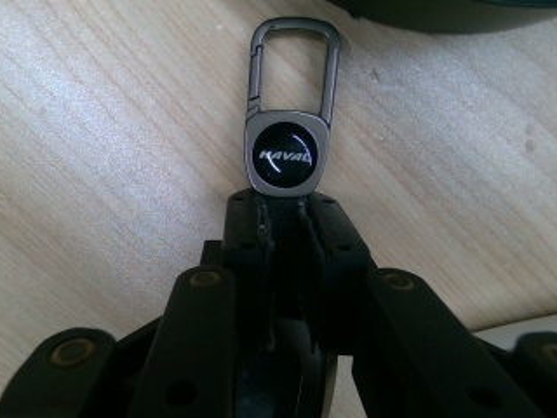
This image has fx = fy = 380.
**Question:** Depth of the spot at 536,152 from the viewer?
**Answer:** That's 0.108 m.

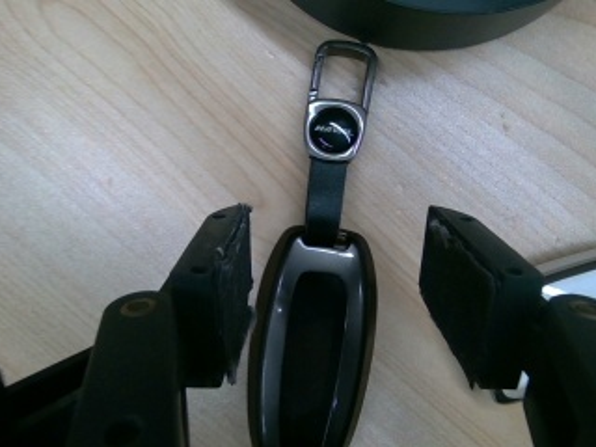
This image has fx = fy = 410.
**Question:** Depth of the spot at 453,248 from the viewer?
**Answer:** That's 0.087 m.

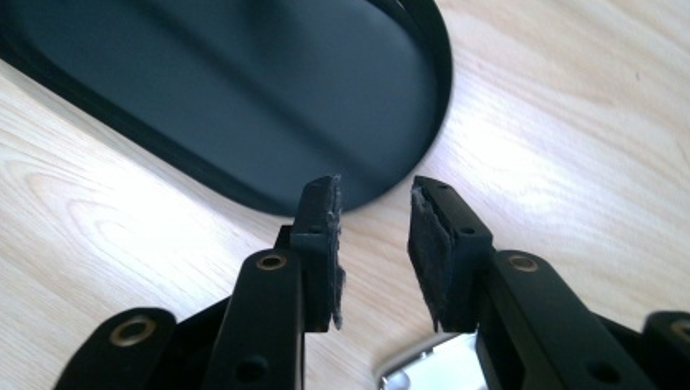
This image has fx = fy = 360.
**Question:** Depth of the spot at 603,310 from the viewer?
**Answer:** That's 0.206 m.

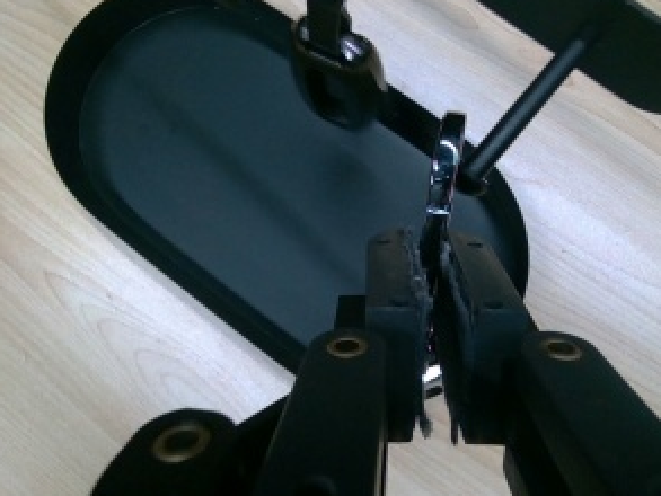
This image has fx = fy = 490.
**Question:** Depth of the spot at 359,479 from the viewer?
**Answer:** That's 0.050 m.

